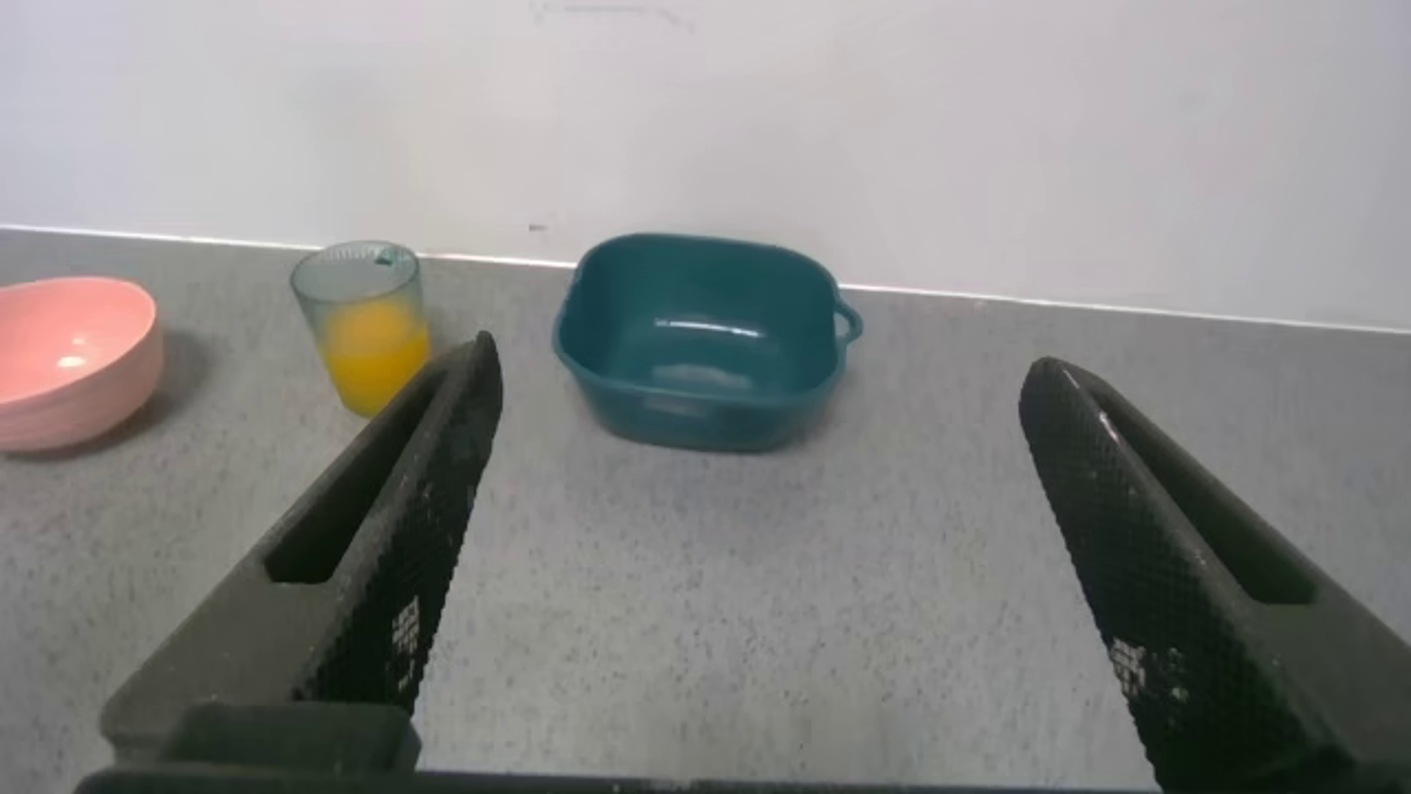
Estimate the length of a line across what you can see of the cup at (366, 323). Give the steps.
Actual size ≈ 7.5 cm
Endpoints: (318, 344), (422, 300)
Size in the image = √((422 − 318)² + (344 − 300)²) = 113 px
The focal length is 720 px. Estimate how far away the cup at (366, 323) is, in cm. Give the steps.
Distance = focal length × actual size / size in the image = 720 × 7.5 / 113 = 47.8 cm
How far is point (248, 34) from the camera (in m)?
0.603
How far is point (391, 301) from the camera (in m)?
0.488
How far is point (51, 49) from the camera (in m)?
0.619
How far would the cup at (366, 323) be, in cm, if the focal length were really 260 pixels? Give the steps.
Distance = focal length × actual size / size in the image = 260 × 7.5 / 113 = 17.3 cm
